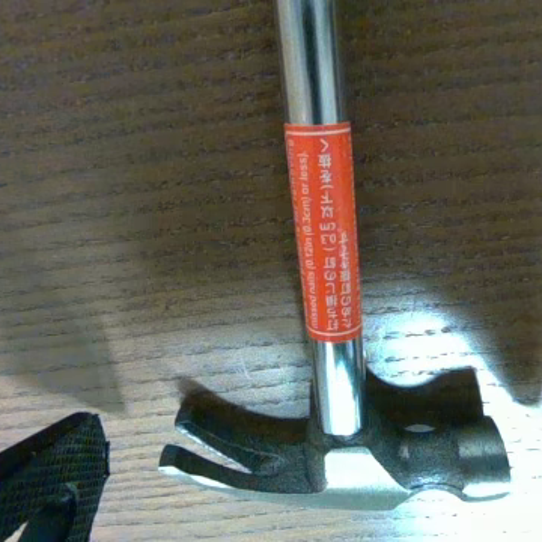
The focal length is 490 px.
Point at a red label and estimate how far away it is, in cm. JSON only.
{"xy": [318, 143], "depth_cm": 7.1}
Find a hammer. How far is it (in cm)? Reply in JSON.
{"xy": [351, 459], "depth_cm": 9.1}
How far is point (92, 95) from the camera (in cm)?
7.9
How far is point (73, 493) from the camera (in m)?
0.085
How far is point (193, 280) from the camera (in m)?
0.092
